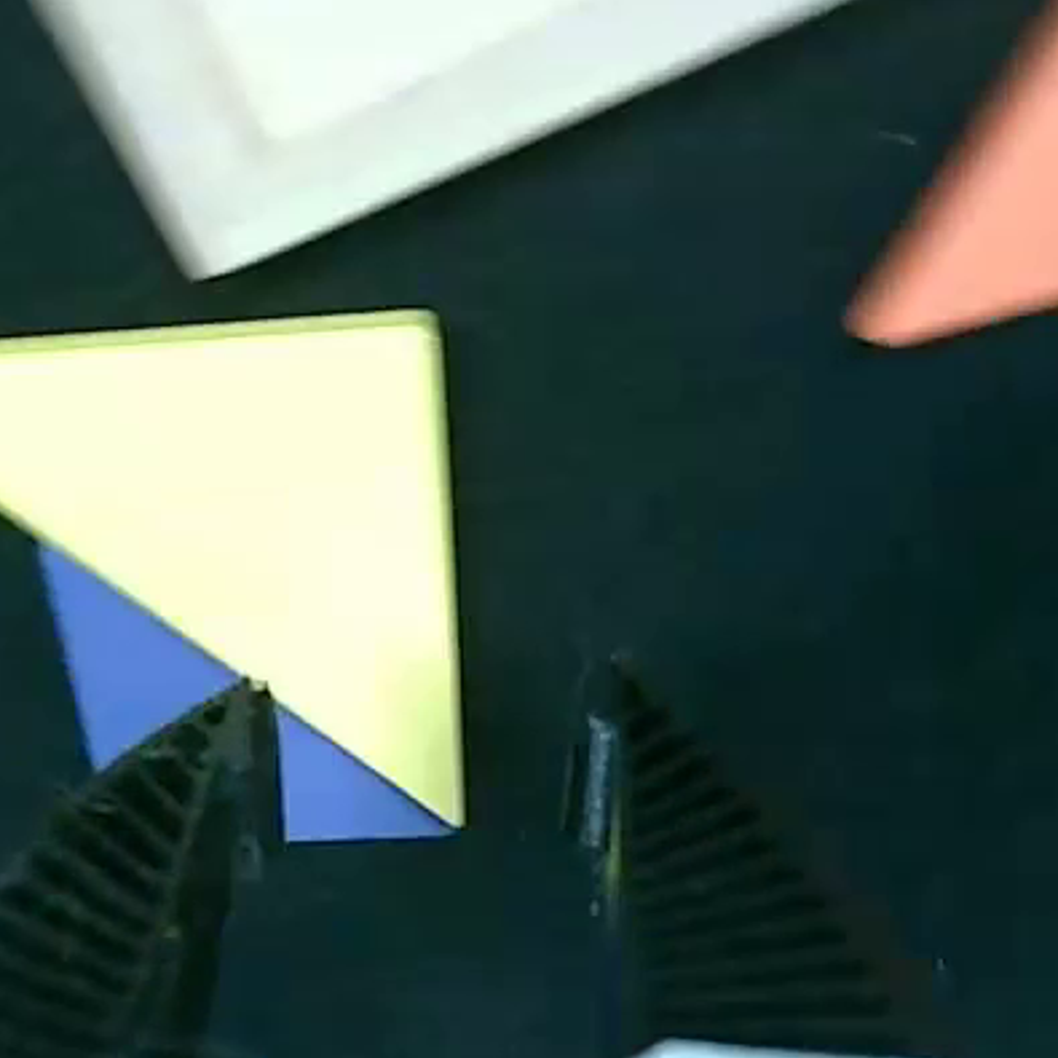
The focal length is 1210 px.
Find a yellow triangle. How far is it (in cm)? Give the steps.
Position in the image: (247, 472)
Opposite edges: (137, 602), (332, 320)
Span in pixels = √((332 − 137)² + (602 − 320)²) = 343 px
Actual span ≈ 4.4 cm
Depth = focal length × actual span ÷ span in pixels = 1210 × 4.4 ÷ 343 = 15.5 cm
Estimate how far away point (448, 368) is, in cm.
14.5
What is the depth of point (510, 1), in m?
0.13
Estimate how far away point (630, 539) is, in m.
0.16
